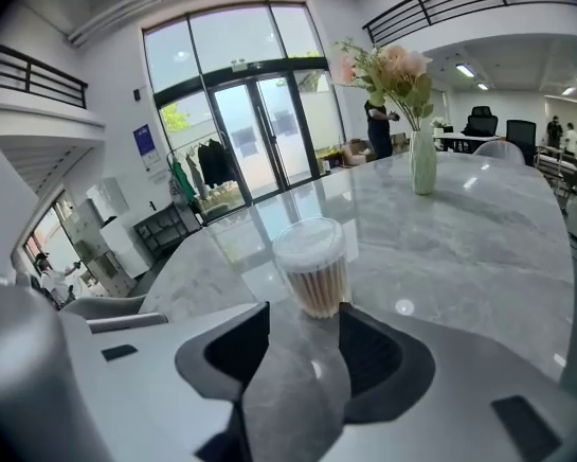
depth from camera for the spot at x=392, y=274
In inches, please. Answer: 5.7 in.
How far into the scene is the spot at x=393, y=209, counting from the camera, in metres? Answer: 0.251 m.
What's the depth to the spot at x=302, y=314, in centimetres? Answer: 14.8 cm.
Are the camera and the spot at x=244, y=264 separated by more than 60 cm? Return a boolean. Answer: False
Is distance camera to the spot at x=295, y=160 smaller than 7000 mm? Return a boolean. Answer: True
